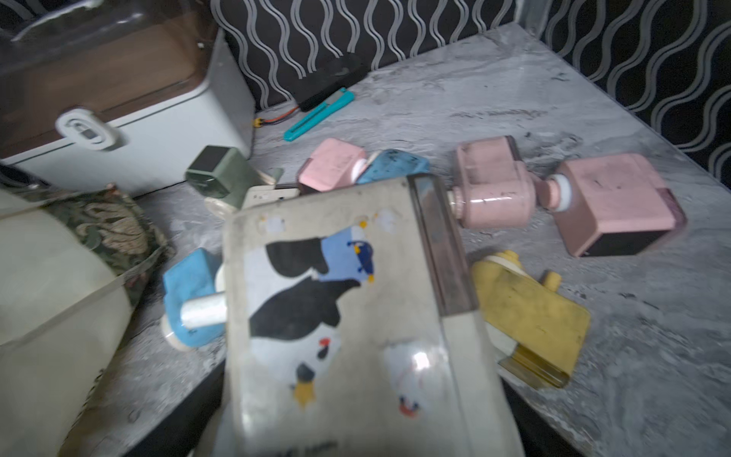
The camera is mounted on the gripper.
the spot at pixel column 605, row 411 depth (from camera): 19.4 centimeters
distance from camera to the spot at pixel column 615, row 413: 19.2 centimeters
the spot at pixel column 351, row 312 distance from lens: 7.1 centimeters
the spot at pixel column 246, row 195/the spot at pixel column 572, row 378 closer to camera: The spot at pixel column 572, row 378
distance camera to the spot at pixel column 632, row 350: 20.9 centimeters
